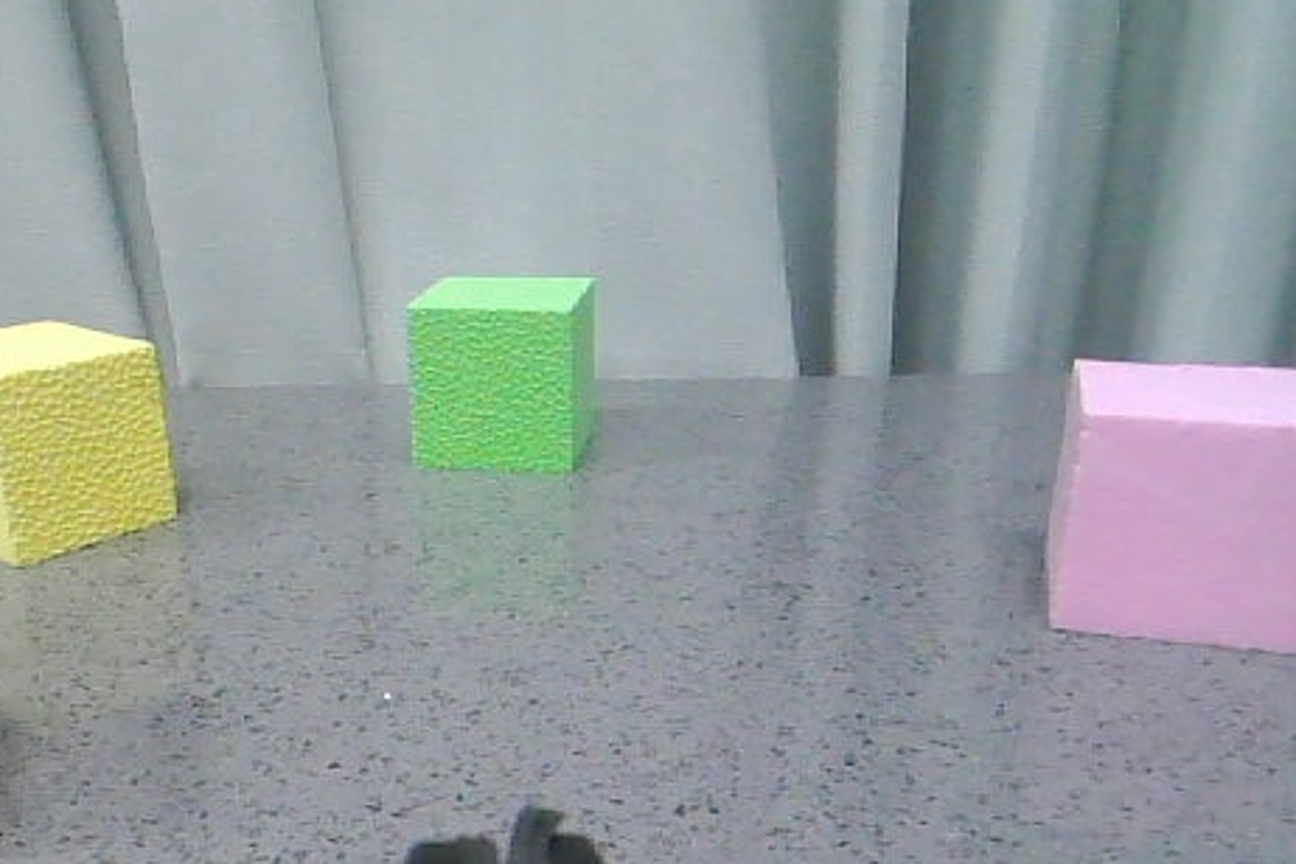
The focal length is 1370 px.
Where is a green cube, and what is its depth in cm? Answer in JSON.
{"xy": [500, 346], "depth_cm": 49.3}
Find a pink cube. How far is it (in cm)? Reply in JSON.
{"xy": [1204, 475], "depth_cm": 34.3}
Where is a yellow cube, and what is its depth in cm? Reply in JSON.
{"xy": [32, 419], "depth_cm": 42.5}
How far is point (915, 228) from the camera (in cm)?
64.0
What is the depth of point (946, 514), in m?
0.460
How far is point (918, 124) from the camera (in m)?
0.622
